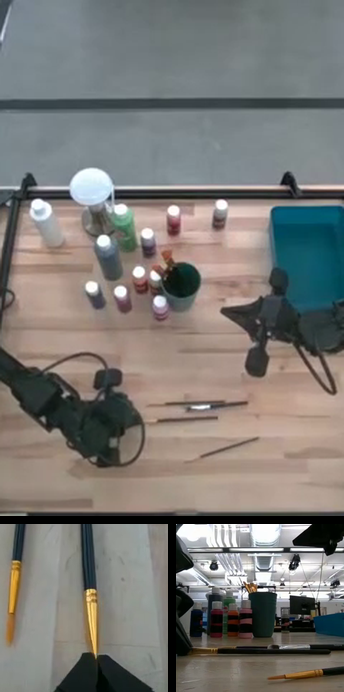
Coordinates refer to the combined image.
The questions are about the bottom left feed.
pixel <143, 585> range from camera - 5.2 in.
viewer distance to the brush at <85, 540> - 5.5 in.
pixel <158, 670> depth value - 4.5 in.
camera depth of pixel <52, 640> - 4.6 in.
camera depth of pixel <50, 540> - 5.5 in.
